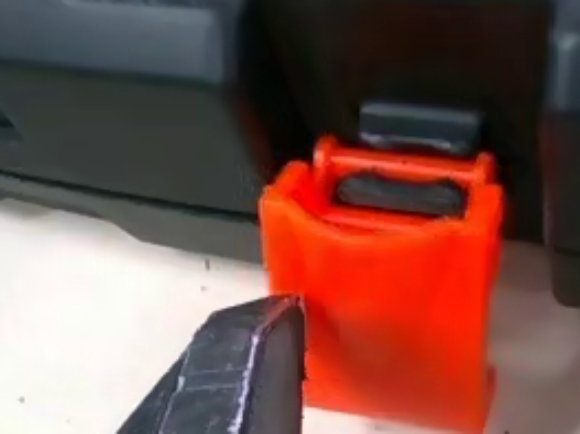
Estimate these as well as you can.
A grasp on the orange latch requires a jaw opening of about 2.7 centimetres.
